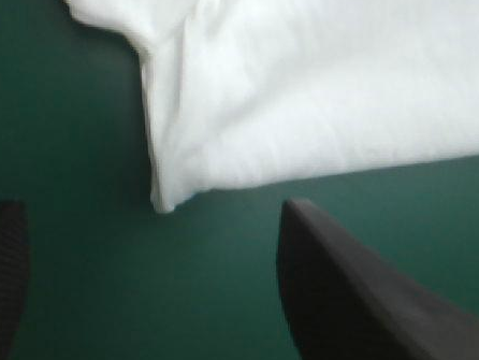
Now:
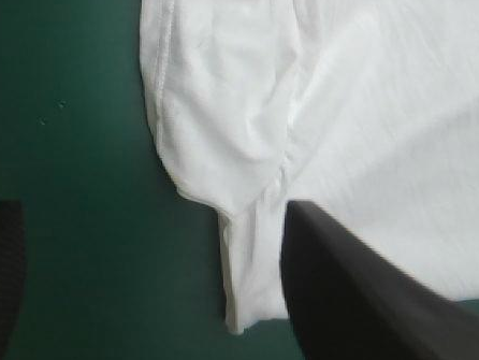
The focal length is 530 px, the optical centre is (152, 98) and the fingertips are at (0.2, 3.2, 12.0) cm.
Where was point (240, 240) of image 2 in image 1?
[163, 79]
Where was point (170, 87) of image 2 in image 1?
out of view
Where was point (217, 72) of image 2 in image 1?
out of view
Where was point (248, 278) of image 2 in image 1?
[175, 132]
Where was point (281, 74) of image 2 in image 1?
out of view
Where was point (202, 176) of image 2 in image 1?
out of view
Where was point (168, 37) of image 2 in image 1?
out of view
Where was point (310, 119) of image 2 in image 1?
out of view
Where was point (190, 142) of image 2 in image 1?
out of view
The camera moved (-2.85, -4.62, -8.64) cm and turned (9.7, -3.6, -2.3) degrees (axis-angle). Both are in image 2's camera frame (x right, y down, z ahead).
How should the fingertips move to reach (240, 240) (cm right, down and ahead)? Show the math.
Same point in image 1: (163, 79)
Lens distortion: small
Corrected for the turn = (163, 79) rotated by (-9.7, 3.6, 2.3) degrees = (196, 170)
Shift in y = 170 - 240 = -70 px
Pixels from centre = 170 - 98 = 72 px
Depth = (focal length * move down - pixels from centre * move ahead) / shift = (530 * (-4.62) - 72 * (-8.64)) / (-70) = (-2448.6 - (-622.08)) / (-70) = -1826.52 / (-70) = 26.1 cm
Right of the camera = (x - centre x) * depth / focal length = (240 - 152) * 26.1 / 530 = 4.3 cm
Down from the camera = (y - centre y) * depth / focal length = (240 - 98) * 26.1 / 530 = 7.0 cm
From the fingertips = (right, down, depth) - fingertips = (4.3, 7.0, 26.1) - (0.2, 3.2, 12.0) = (4.1, 3.8, 14.1) cm
Between the fingers? no
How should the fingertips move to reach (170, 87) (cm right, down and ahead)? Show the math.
Same point in image 1: out of view, so can't triangulate
Estimated depth: about 27.2 cm
Right of the camera = (x - centre x) * depth / focal length = (170 - 152) * 27.2 / 530 = 0.9 cm
Down from the camera = (y - centre y) * depth / focal length = (87 - 98) * 27.2 / 530 = -0.6 cm
From the fingertips = (right, down, depth) - fingertips = (0.9, -0.6, 27.2) - (0.2, 3.2, 12.0) = (0.7, -3.8, 15.2) cm
Between the fingers? no
